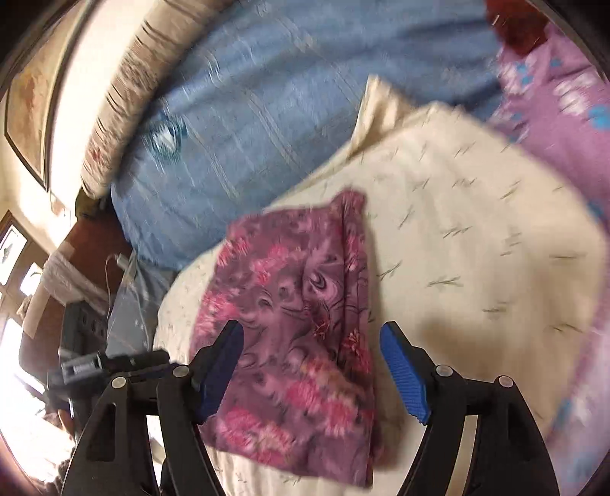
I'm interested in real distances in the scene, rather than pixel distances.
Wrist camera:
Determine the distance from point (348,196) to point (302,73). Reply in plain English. Just about 23.0 cm.
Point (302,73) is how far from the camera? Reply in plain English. Around 28.0 cm.
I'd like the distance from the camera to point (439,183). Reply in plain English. Roughly 18.9 cm.
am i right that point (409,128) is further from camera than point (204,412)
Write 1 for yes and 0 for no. 1
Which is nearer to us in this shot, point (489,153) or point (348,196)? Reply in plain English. Looks like point (489,153).
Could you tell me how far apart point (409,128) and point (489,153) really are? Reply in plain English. That's roughly 12.6 cm.
